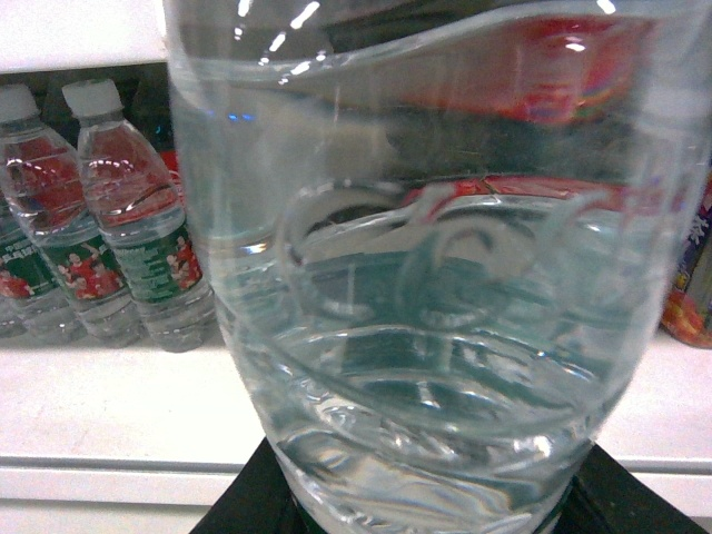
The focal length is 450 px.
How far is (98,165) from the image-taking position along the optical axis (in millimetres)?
310

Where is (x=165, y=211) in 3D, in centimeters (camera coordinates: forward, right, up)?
(33.3, -15.1, 5.0)

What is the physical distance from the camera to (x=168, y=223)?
1.108ft

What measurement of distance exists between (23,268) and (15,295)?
31mm

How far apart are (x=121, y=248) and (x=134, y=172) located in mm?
58

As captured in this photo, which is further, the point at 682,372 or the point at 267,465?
the point at 682,372

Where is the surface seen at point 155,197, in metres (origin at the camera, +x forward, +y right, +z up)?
(0.326, -0.155, 0.059)

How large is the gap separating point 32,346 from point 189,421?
0.665 feet

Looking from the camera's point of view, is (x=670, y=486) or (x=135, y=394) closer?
(x=670, y=486)

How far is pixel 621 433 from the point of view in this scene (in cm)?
29.6

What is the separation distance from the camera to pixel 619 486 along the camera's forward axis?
0.07 m

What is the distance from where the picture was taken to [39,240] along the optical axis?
13.25 inches

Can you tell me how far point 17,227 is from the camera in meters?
0.35

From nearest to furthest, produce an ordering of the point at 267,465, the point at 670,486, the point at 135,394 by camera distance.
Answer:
the point at 267,465
the point at 670,486
the point at 135,394

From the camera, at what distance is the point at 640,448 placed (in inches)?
11.28

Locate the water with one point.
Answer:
(433, 279)

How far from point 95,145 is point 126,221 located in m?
0.06

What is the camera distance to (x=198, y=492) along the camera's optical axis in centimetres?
31.7
